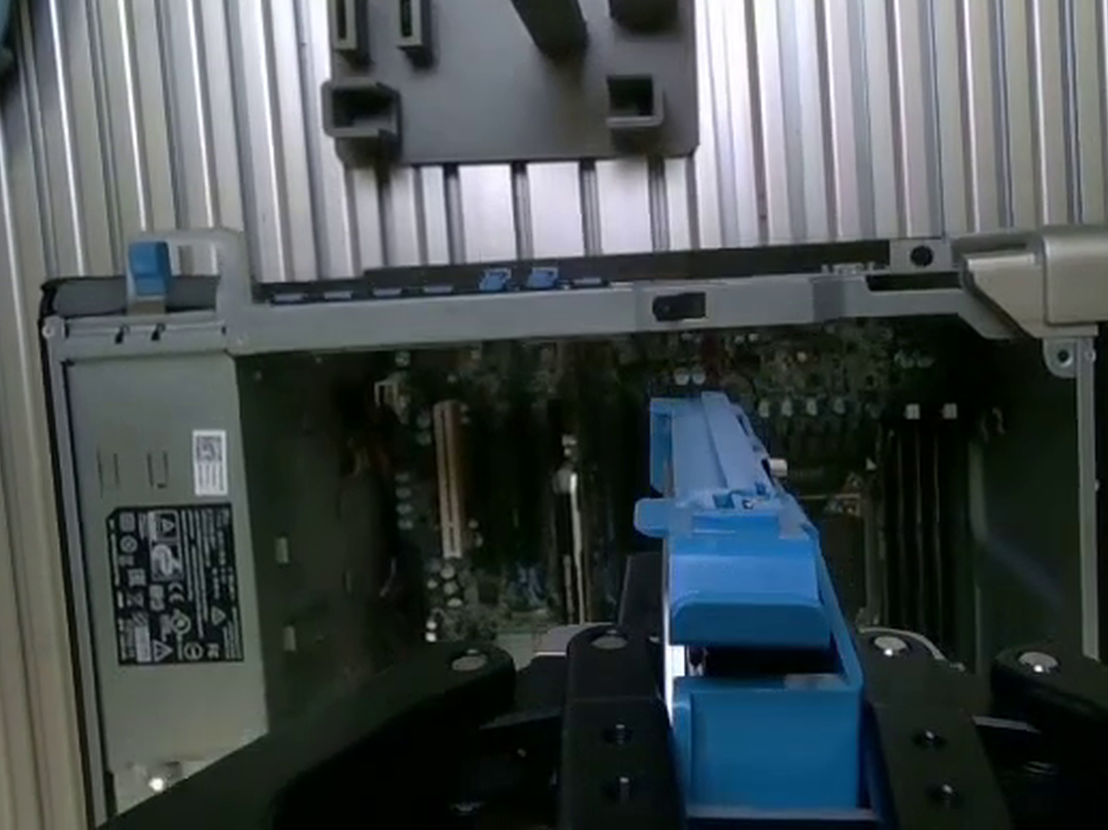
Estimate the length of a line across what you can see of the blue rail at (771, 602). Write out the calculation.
Real span: about 2.1 cm
Edges: (668, 621), (833, 592)
Span in pixels = sqrt((833 - 668)^2 + (621 - 592)^2) = 168 px
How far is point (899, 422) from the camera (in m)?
0.465
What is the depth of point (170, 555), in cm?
32.6
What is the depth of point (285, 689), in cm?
34.8
